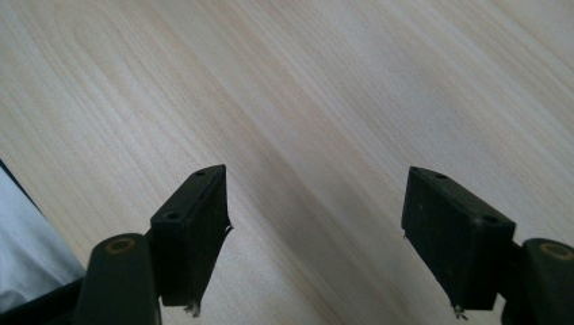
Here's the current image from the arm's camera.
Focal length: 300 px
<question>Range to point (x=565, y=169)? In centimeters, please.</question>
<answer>12.9</answer>
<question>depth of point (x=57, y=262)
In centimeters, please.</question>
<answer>22.1</answer>
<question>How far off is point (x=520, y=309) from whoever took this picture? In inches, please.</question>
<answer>2.4</answer>
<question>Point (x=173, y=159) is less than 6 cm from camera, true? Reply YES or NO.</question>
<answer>NO</answer>
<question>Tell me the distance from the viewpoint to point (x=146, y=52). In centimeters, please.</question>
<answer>14.4</answer>
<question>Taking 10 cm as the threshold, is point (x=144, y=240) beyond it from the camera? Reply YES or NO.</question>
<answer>NO</answer>
